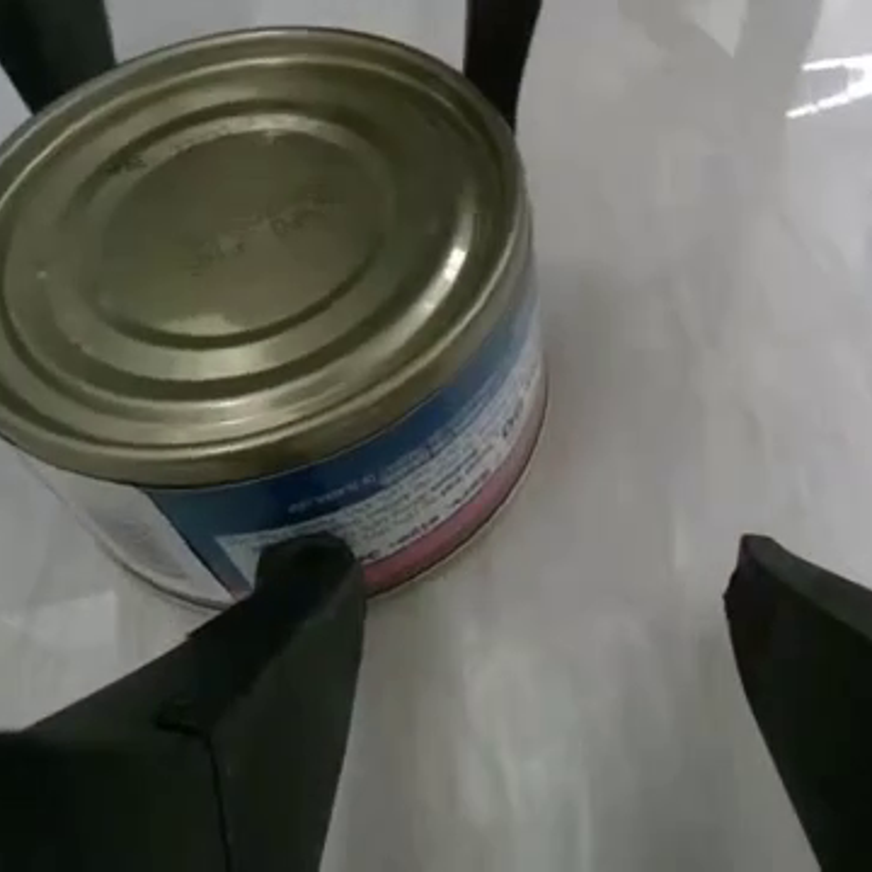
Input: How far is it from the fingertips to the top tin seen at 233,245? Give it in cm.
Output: ~6.0 cm
